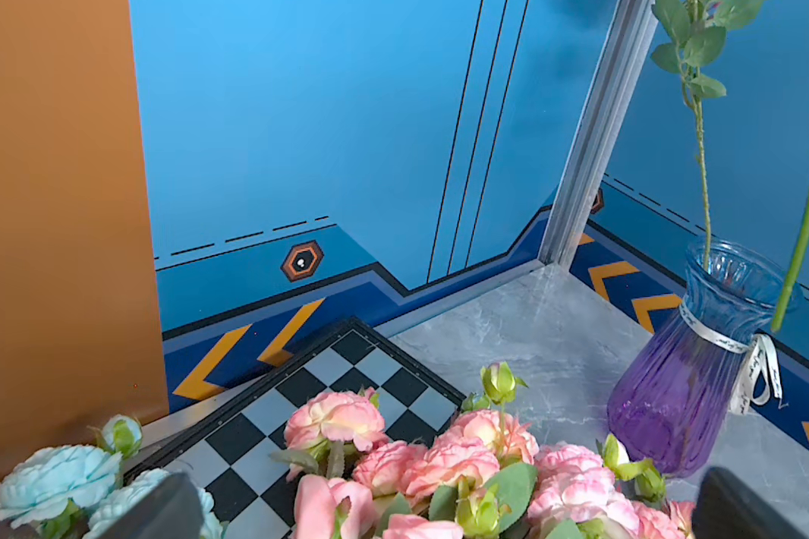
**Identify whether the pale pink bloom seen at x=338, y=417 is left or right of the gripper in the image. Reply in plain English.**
Hmm, left.

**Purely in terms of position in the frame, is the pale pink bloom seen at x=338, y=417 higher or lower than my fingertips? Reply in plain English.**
The pale pink bloom seen at x=338, y=417 is higher in the frame.

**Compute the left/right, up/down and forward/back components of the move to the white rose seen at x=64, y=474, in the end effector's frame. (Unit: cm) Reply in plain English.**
The gripper should go 23.6 cm left, 18.9 cm down and 14.7 cm forward.

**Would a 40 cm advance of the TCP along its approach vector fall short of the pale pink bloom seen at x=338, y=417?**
no

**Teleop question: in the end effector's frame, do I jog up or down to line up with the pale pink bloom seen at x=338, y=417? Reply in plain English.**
The gripper should go down.

